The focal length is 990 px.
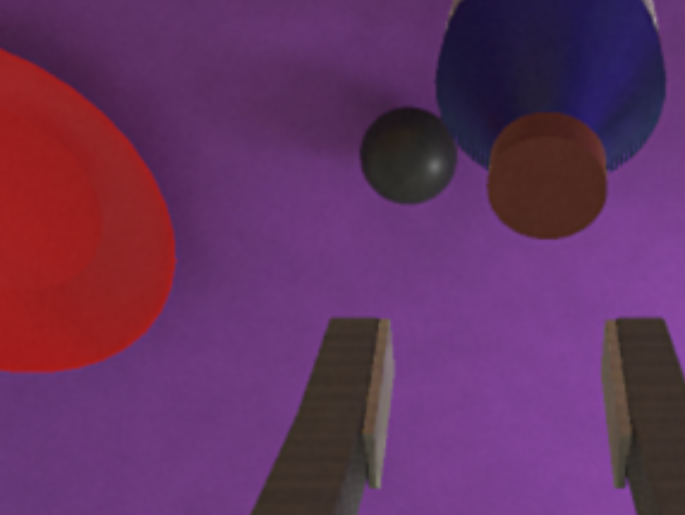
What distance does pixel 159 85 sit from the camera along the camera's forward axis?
46.2 centimetres

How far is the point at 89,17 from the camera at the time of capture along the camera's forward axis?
0.449m

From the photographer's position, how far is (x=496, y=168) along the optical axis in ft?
0.789

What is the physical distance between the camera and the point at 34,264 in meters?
0.532
